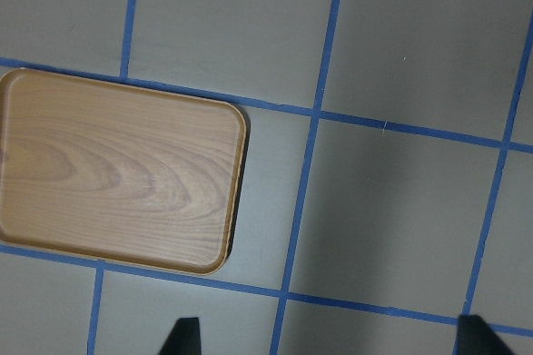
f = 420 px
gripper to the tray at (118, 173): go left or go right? left
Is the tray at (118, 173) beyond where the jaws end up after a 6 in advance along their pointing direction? Yes
